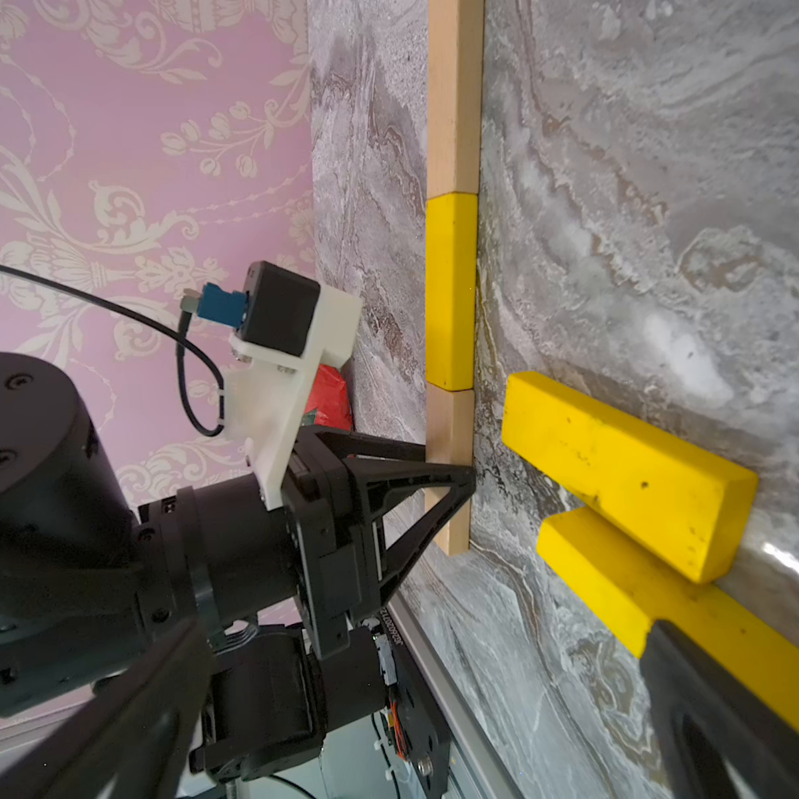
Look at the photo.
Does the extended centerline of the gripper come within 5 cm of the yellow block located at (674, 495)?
No
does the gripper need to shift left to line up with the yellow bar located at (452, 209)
No
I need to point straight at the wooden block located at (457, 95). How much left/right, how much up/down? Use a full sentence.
The planar move that aligns the end effector with the wooden block located at (457, 95) is 1.5 cm right and 10.9 cm up.
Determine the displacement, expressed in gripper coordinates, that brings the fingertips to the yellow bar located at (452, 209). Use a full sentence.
In the gripper frame, the offset from the fingertips to the yellow bar located at (452, 209) is 1.4 cm right, 6.5 cm up and 16.7 cm forward.
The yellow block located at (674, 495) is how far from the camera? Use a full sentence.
Relative to the camera, the yellow block located at (674, 495) sits at a depth of 12.4 cm.
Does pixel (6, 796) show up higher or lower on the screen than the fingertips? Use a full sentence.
Pixel (6, 796) is lower in the shot.
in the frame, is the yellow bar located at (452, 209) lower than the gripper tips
No.
